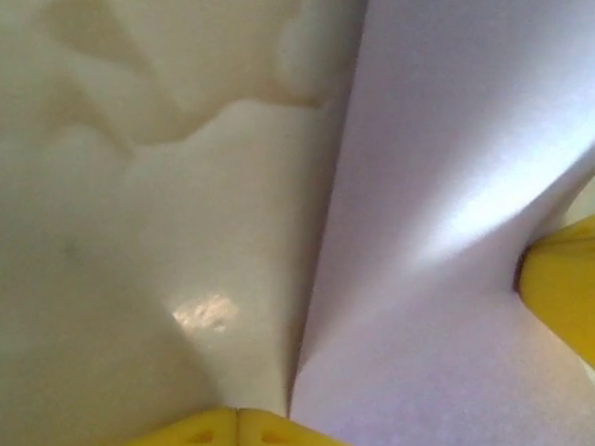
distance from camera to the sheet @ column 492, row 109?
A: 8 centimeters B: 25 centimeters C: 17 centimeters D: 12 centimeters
D
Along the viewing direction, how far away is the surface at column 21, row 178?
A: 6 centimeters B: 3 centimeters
A
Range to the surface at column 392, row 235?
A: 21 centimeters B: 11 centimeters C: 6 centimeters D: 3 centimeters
B
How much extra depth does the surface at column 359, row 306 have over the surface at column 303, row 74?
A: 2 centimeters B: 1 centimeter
A
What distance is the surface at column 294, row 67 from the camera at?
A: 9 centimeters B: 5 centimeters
A
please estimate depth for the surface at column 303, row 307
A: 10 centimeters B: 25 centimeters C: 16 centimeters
A
